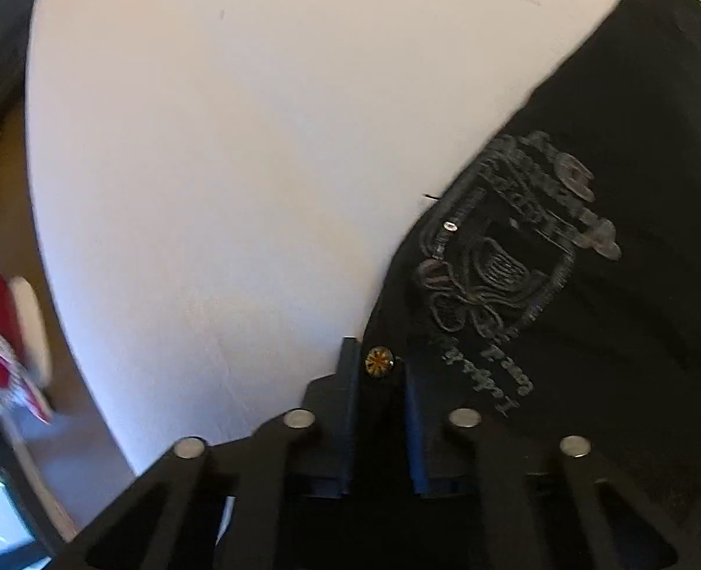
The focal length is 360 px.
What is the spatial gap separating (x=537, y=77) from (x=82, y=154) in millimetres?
246

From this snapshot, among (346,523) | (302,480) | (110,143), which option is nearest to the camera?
(302,480)

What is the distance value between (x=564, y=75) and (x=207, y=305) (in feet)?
0.68

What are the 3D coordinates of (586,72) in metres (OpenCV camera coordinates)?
(0.131, -0.119, 0.145)

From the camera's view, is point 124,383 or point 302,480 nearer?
point 302,480

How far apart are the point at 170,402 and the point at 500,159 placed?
165mm

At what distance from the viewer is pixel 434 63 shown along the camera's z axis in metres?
0.15

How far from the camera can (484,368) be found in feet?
0.41

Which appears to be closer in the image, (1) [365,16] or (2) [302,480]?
(2) [302,480]

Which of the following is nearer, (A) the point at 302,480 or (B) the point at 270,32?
(A) the point at 302,480

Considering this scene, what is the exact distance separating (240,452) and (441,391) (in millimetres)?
52

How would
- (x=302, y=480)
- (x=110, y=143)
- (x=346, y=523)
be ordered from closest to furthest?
(x=302, y=480) → (x=346, y=523) → (x=110, y=143)

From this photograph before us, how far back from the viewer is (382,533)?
0.10m

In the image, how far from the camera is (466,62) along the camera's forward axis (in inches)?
5.81

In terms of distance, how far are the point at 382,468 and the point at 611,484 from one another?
0.08 metres

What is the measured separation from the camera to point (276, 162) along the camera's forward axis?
5.46 inches

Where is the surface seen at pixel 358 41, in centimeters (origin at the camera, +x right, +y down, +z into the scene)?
(0.2, -12.1, 15.2)

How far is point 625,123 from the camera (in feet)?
0.45

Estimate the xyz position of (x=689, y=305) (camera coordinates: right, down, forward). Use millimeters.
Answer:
(164, 14, 118)

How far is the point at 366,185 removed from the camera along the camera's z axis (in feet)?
0.44

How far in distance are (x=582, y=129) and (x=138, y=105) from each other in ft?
0.74

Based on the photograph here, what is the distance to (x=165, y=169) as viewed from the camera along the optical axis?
0.14 m

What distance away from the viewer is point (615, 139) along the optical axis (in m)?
0.13
